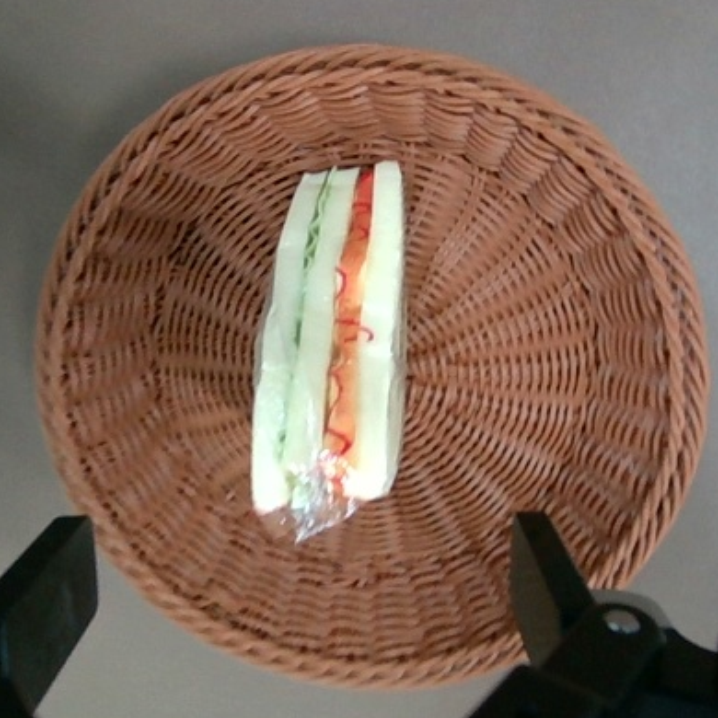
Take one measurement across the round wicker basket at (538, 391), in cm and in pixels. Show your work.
Actual span ≈ 28.7 cm
Edges: (105, 549), (631, 177)
Apparent span = √((631 − 105)² + (549 − 177)²) = 644 px
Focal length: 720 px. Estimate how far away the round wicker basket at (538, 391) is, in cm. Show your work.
Distance = focal length × actual span / apparent span = 720 × 28.7 / 644 = 32.1 cm
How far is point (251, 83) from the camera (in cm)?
29.2
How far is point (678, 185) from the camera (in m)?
0.336
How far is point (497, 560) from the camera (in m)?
0.357
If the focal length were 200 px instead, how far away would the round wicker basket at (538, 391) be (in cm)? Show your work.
Distance = focal length × actual span / apparent span = 200 × 28.7 / 644 = 8.9 cm
